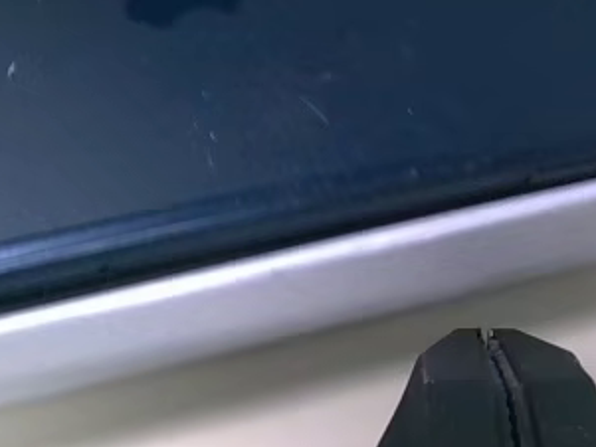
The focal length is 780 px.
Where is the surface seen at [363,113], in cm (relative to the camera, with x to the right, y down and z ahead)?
(0.8, -1.4, 9.9)

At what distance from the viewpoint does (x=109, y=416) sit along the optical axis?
10.4 centimetres

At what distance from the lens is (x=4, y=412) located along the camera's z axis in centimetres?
10.8

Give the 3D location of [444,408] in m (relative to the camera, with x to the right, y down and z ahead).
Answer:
(0.013, 0.017, 0.069)

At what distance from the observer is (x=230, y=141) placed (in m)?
0.099

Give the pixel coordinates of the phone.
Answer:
(290, 8)

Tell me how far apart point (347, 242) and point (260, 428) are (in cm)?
2.7

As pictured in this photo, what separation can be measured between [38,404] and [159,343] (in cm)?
2.1

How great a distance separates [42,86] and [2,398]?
4.0 centimetres

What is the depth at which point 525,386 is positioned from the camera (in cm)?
7.1

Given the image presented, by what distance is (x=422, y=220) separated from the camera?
9.6cm

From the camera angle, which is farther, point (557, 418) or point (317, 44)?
point (317, 44)

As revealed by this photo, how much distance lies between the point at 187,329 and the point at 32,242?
0.020 meters

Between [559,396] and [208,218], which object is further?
[208,218]

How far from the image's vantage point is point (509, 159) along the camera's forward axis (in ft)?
0.313

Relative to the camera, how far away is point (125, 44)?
0.110m

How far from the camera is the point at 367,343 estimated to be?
0.336 ft
